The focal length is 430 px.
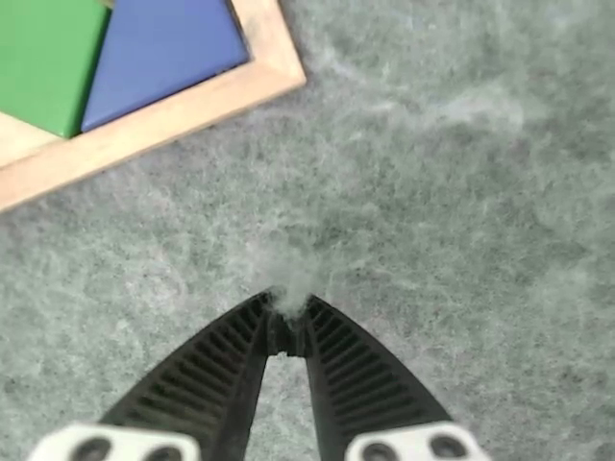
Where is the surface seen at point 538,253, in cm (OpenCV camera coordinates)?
(6.8, 0.7, 13.4)

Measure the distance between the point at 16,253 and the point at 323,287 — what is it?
0.314 ft

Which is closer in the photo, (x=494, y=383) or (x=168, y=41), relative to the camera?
(x=168, y=41)

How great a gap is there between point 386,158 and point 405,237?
25 millimetres

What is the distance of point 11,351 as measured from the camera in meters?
0.143

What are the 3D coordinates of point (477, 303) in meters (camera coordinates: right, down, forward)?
(0.051, 0.023, 0.138)

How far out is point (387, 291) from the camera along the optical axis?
13.7 centimetres

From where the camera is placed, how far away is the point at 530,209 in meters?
0.130

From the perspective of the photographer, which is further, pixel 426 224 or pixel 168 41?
pixel 426 224

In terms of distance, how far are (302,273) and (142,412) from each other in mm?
64

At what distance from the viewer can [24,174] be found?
120mm

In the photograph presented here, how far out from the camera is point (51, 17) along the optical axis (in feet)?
0.355

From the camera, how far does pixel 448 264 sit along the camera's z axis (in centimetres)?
13.5

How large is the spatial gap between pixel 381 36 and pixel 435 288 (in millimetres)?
76

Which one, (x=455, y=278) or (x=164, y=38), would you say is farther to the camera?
(x=455, y=278)

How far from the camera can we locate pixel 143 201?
0.431 ft

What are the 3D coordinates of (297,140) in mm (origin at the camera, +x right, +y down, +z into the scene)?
(-6, -26, 126)

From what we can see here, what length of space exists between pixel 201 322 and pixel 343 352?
2.22 inches

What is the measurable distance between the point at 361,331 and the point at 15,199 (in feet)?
0.335

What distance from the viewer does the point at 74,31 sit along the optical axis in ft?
0.358

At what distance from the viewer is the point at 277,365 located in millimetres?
144
